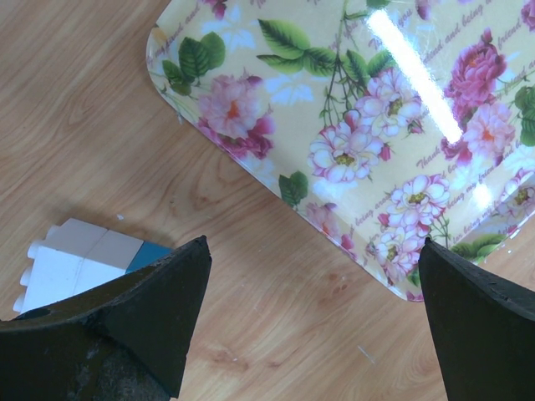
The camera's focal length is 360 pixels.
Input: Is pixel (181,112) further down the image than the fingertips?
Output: no
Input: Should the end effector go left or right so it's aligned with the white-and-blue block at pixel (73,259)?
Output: left
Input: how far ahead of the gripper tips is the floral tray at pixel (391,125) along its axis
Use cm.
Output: 7.5 cm
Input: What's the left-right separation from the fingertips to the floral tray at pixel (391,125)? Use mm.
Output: 41 mm right
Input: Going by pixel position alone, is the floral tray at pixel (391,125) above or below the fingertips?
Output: above
